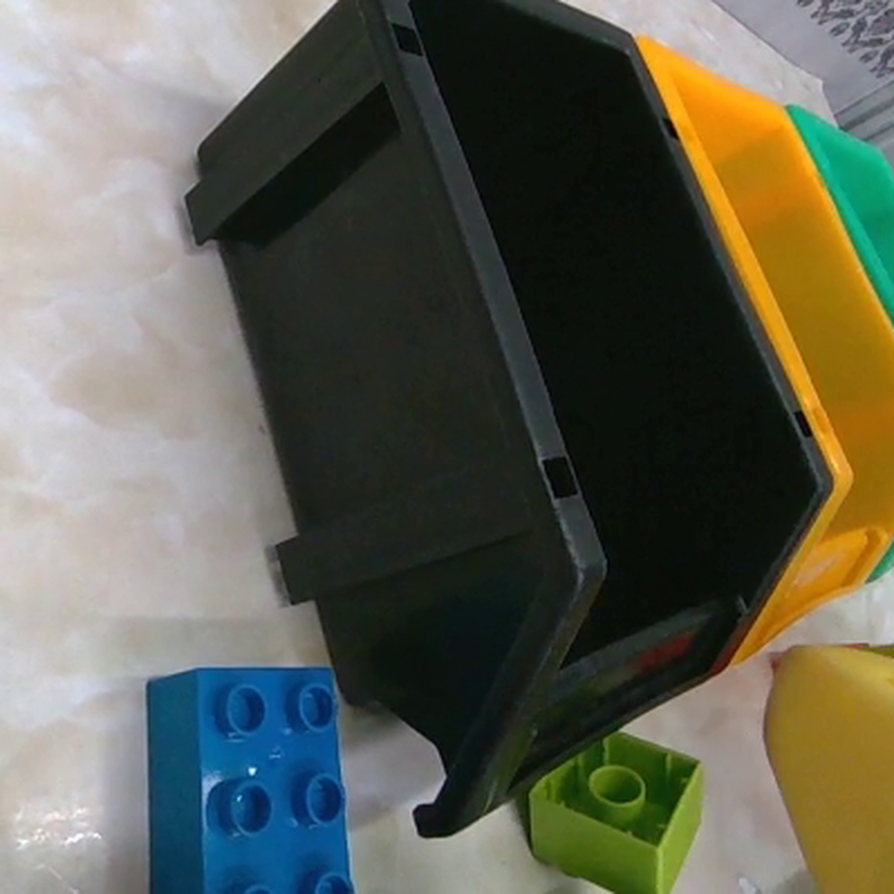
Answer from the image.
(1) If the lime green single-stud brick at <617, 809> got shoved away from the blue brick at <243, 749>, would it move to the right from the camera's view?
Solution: Yes.
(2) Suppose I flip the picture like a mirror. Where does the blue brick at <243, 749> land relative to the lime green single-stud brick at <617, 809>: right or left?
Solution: Right.
